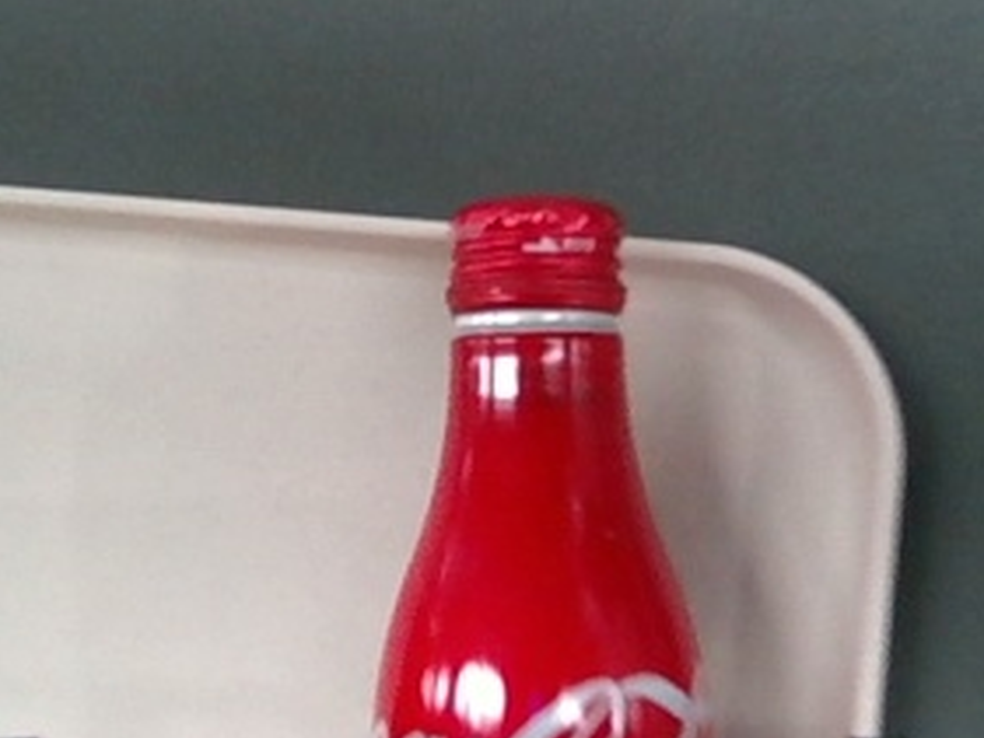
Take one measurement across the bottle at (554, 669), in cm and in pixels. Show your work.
Physical size ≈ 4.8 cm
Endpoints: (379, 673), (694, 666)
Apparent size = √((694 - 379)² + (673 - 666)²) = 315 px
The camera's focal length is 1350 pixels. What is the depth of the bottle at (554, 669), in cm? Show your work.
Distance from the camera = focal length · physical size / apparent size = 1350 · 4.8 / 315 = 20.6 cm
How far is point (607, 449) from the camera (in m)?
0.209
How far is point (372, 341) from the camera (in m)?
0.256
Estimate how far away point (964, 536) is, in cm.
23.6
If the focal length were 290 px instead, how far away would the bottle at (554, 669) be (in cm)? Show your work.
Distance from the camera = focal length · physical size / apparent size = 290 · 4.8 / 315 = 4.4 cm
